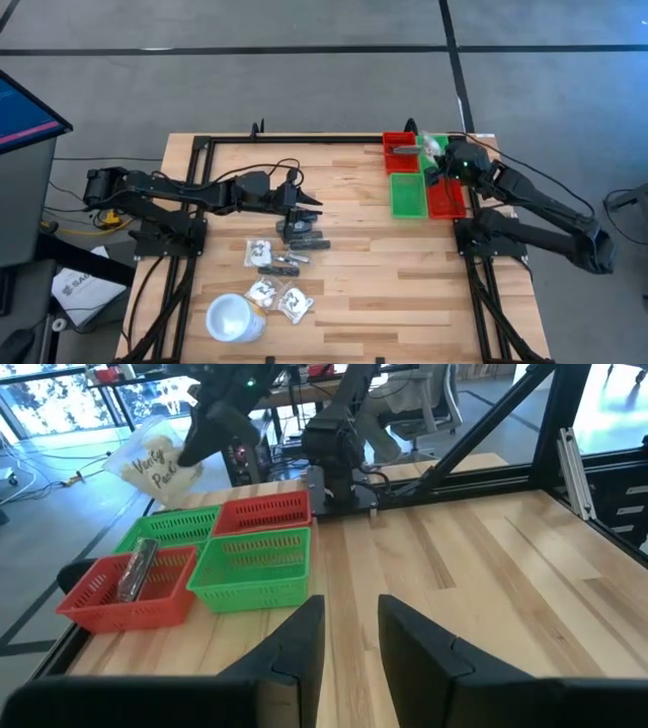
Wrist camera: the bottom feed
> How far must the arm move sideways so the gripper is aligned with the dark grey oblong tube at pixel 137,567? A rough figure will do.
Left by 277mm.
